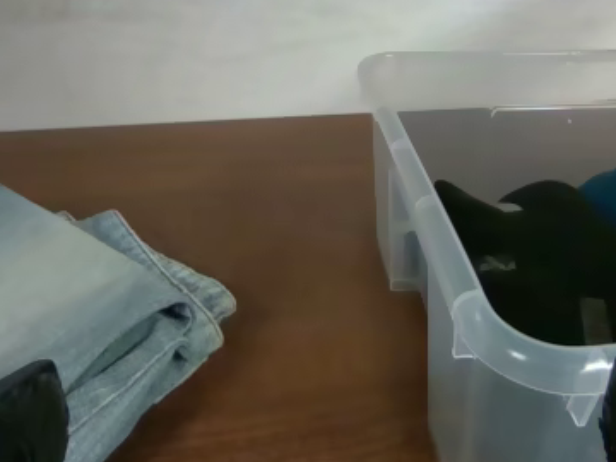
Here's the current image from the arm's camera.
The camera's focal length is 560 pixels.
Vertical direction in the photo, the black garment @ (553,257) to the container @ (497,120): up.
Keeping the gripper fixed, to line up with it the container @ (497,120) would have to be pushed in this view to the left.
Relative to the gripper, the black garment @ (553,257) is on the right.
